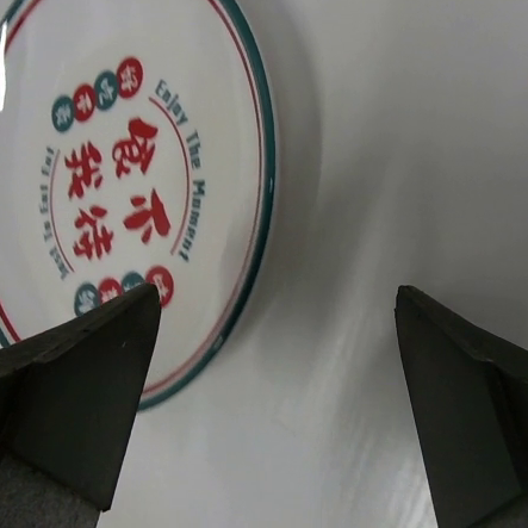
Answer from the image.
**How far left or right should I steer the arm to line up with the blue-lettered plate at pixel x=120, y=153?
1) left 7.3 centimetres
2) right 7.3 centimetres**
1) left 7.3 centimetres

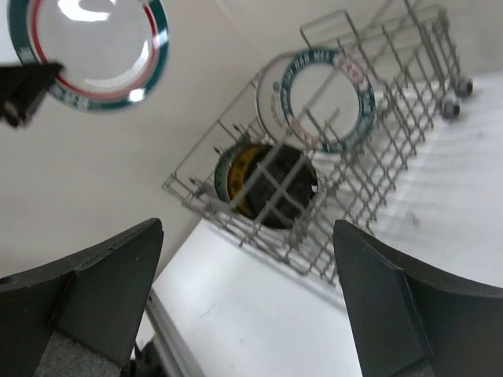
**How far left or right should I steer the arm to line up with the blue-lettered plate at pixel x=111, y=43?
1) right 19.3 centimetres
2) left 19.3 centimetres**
2) left 19.3 centimetres

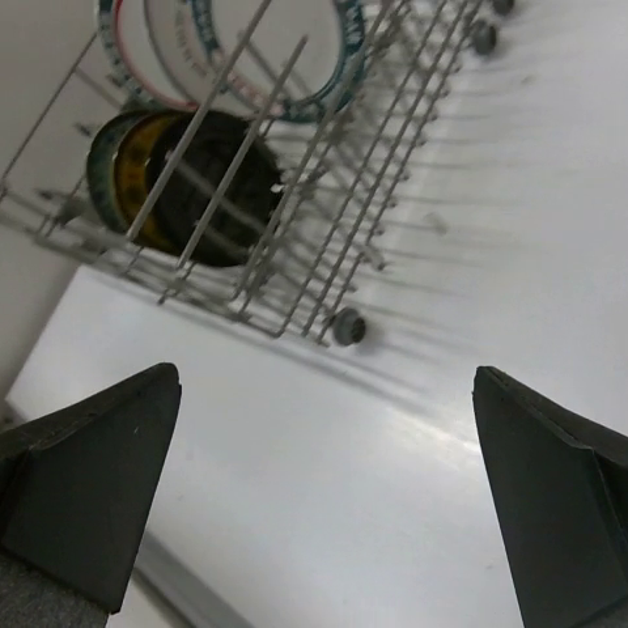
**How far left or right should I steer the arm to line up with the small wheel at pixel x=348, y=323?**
right 0.9 centimetres

